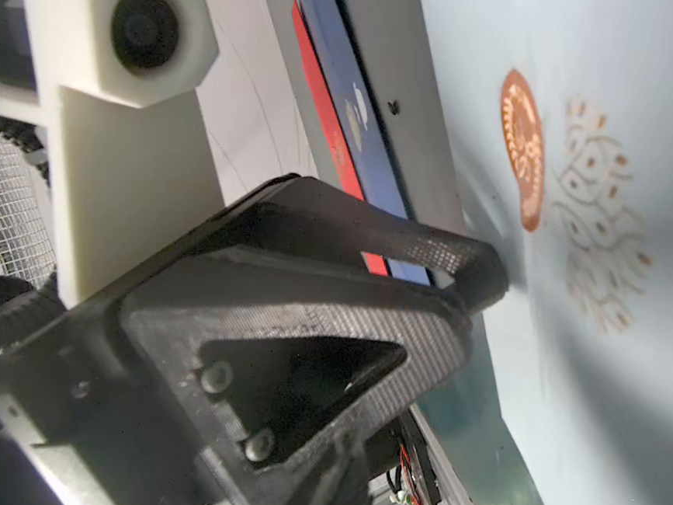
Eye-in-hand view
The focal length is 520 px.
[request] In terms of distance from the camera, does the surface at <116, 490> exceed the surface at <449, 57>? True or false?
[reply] true
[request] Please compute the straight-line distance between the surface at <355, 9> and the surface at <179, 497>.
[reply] About 17.0 centimetres.
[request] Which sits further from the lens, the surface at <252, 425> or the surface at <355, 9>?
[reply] It would be the surface at <355, 9>.
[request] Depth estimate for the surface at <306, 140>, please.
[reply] I'd estimate 81.9 centimetres.
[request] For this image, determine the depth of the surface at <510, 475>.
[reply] It's 20.3 centimetres away.
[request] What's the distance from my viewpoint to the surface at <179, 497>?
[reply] About 17.2 centimetres from the camera.
